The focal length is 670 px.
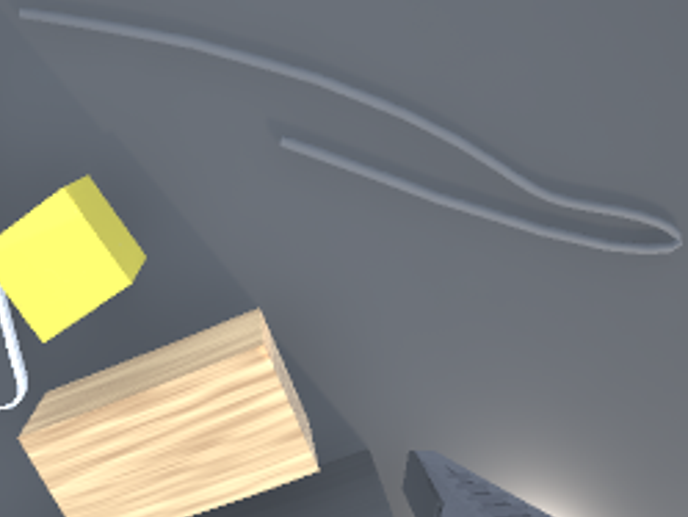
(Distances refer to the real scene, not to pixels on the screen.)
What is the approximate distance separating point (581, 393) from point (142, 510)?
0.185m

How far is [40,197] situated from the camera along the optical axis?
221 millimetres

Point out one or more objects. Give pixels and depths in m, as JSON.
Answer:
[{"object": "cube", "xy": [64, 258], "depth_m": 0.192}, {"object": "block", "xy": [172, 432], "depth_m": 0.208}]

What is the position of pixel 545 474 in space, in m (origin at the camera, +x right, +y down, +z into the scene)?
(0.093, 0.095, 0.281)

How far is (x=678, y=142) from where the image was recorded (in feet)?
0.840

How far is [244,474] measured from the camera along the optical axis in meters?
0.216

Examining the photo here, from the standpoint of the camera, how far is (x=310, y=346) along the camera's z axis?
250 mm

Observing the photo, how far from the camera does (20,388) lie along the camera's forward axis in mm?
228

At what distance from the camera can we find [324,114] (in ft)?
0.758

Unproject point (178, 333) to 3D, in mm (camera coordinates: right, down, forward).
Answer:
(-61, 28, 240)

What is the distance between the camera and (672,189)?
260mm

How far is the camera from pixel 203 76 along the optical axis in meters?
0.221
